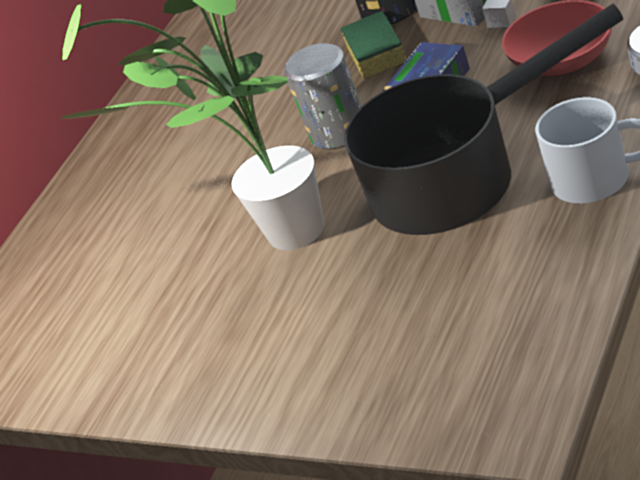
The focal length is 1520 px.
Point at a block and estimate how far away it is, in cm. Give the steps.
Position in the image: (499, 13)
Edge pixels: (484, 14), (514, 12)
Size in pixels = sqrt((514 - 484)^2 + (14 - 12)^2) = 30 px
Real size ≈ 3.8 cm
Distance = focal length * real size / size in pixels = 1520 * 3.8 / 30 = 192.5 cm
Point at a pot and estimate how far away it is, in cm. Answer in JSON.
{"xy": [439, 130], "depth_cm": 176.7}
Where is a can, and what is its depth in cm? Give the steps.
Position in the image: (323, 93)
Edge pixels: (308, 47), (343, 146)
Size in pixels = sqrt((343 - 308)^2 + (146 - 47)^2) = 105 px
Real size ≈ 12.6 cm
Distance = focal length * real size / size in pixels = 1520 * 12.6 / 105 = 182.4 cm
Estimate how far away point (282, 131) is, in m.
1.908
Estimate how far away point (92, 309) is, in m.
1.744
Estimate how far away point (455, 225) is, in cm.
165.0
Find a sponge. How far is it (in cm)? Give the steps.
Position in the image: (373, 44)
Edge pixels: (351, 54), (396, 35)
Size in pixels = sqrt((396 - 351)^2 + (54 - 35)^2) = 49 px
Real size ≈ 6.2 cm
Distance = focal length * real size / size in pixels = 1520 * 6.2 / 49 = 192.3 cm
